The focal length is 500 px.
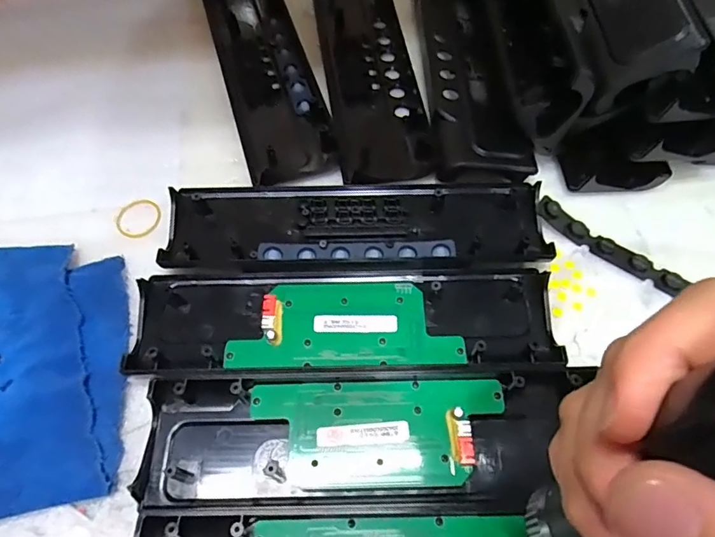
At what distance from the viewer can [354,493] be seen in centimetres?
25.4

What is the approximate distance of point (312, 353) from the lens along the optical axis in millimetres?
287

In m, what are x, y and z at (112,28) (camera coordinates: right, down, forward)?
(-0.206, -0.202, 0.417)

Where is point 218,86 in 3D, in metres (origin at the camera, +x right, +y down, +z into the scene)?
(-0.110, -0.144, 0.392)

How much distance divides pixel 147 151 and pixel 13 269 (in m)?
0.12

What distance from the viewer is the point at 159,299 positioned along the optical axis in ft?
1.00

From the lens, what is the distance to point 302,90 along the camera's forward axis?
39.5cm

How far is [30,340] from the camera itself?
0.29 meters

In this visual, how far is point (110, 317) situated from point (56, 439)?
0.239ft

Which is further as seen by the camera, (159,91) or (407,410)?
(159,91)

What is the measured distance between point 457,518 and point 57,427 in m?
0.22

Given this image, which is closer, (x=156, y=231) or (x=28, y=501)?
(x=28, y=501)

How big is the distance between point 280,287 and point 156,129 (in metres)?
0.17

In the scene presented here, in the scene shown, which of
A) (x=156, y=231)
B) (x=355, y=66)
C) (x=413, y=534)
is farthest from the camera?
(x=355, y=66)

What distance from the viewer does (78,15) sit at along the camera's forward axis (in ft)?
1.38

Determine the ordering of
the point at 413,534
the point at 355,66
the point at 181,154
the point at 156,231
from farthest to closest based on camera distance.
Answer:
1. the point at 355,66
2. the point at 181,154
3. the point at 156,231
4. the point at 413,534

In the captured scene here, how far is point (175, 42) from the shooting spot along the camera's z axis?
1.362 feet

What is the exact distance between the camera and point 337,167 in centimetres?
35.8

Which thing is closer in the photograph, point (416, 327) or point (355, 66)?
point (416, 327)

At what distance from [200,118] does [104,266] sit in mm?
137

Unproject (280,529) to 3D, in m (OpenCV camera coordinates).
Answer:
(-0.038, 0.128, 0.243)

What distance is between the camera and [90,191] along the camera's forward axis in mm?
352

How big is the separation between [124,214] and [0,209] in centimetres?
8.9
